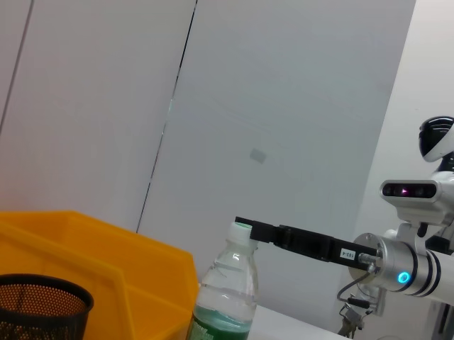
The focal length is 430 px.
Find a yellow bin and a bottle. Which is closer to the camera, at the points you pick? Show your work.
Yellow bin: pixel (140, 280), depth ~ 51.0 cm
Bottle: pixel (225, 304), depth ~ 40.4 cm
Depths: 40.4 < 51.0
Closer to the camera: bottle
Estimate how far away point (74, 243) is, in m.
0.545
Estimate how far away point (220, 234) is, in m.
0.831
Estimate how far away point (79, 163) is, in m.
0.624
